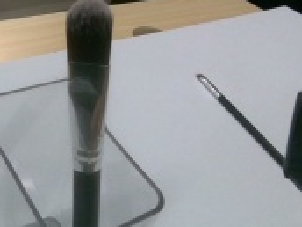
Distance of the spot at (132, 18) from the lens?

19.1 inches

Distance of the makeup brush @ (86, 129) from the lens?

6.0 inches

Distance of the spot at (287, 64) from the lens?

17.9 inches

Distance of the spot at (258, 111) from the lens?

14.4 inches

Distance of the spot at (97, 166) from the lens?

6.2 inches

